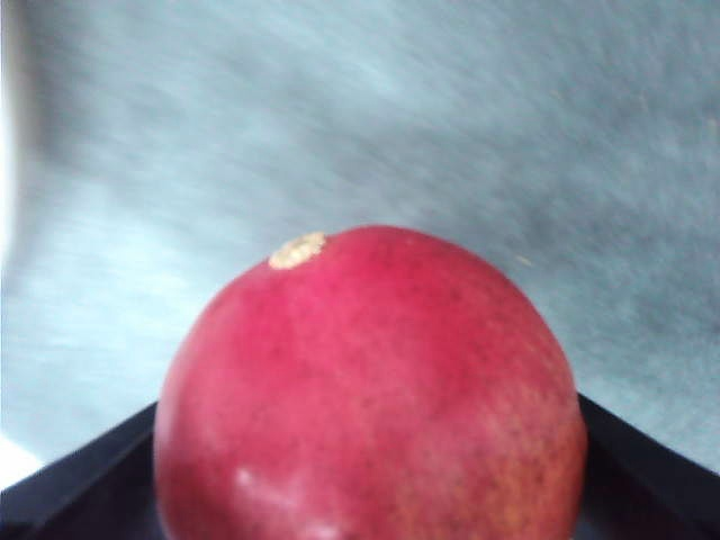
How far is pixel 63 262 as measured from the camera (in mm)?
168

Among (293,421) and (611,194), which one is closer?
(293,421)

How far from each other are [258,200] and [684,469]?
0.115 meters

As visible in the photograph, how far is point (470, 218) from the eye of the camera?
5.17 inches

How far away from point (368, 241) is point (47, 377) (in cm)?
16.4

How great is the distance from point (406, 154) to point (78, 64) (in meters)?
0.096

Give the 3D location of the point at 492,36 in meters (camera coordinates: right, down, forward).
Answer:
(0.028, -0.053, 0.116)

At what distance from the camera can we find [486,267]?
8.5 cm

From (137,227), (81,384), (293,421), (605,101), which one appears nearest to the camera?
(293,421)

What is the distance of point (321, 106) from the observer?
131 millimetres

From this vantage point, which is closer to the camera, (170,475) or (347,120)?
(170,475)

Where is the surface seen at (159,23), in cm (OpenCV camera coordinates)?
(-5.5, -6.4, 13.3)

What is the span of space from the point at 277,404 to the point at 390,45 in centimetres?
9.3

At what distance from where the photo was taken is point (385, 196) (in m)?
0.135

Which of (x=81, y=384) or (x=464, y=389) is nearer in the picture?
(x=464, y=389)

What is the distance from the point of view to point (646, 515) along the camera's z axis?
68 millimetres

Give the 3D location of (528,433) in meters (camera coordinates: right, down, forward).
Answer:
(0.021, 0.021, 0.066)

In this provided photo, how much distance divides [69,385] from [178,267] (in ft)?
0.234

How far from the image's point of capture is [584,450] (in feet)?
0.258

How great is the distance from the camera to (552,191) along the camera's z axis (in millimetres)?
124

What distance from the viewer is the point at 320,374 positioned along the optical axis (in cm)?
6.4

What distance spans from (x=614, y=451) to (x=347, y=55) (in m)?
0.102

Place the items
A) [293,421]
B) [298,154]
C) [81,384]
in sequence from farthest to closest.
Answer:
[81,384], [298,154], [293,421]
